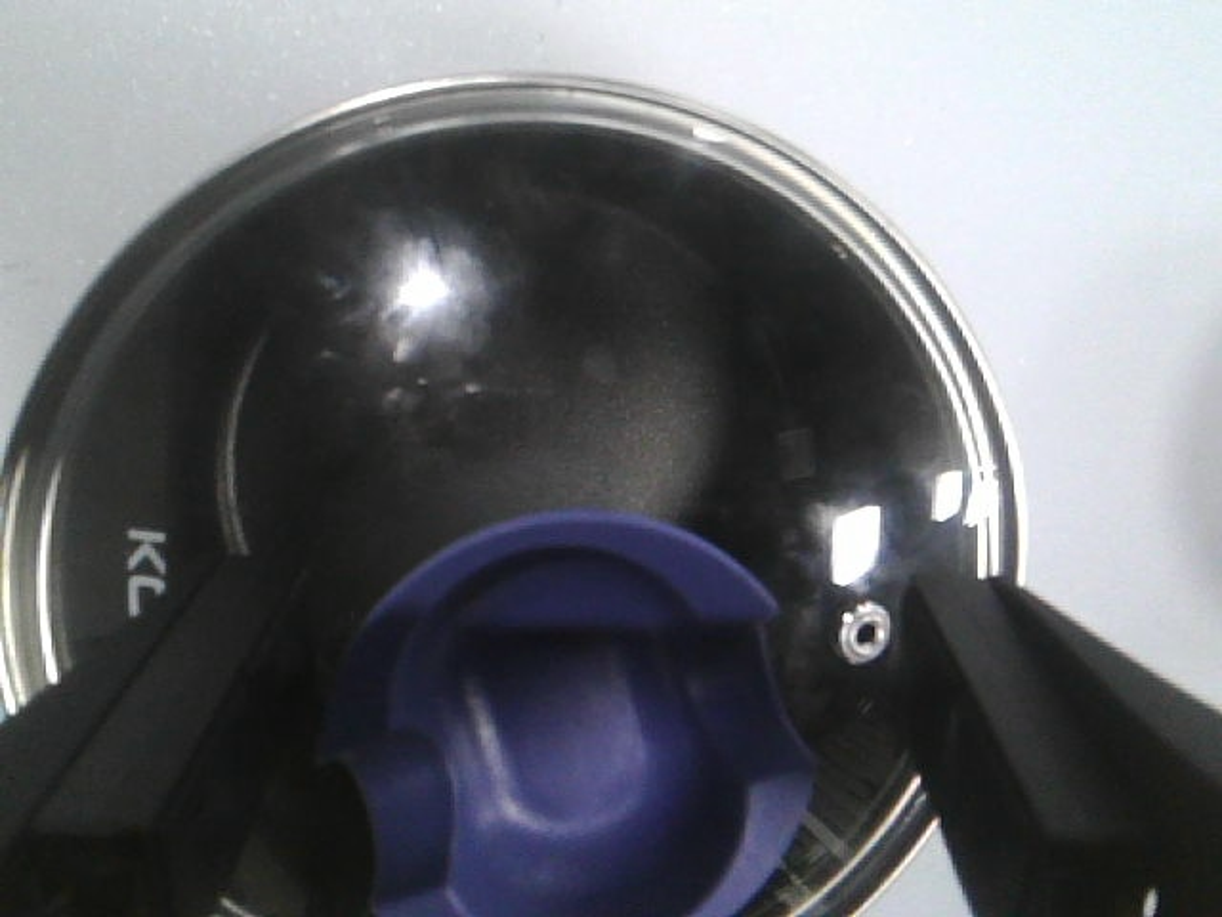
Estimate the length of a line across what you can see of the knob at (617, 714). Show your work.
Actual size ≈ 5.1 cm
Edges: (329, 714), (785, 714)
Size in pixels = 785 − 329 = 456 px
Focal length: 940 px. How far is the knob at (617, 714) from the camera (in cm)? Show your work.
Distance = focal length × actual size ÷ size in pixels = 940 × 5.1 ÷ 456 = 10.5 cm
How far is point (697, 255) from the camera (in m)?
0.197
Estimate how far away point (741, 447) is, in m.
0.216
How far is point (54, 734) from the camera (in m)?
0.082
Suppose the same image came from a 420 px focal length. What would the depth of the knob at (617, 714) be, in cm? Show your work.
Distance = focal length × actual size ÷ size in pixels = 420 × 5.1 ÷ 456 = 4.7 cm
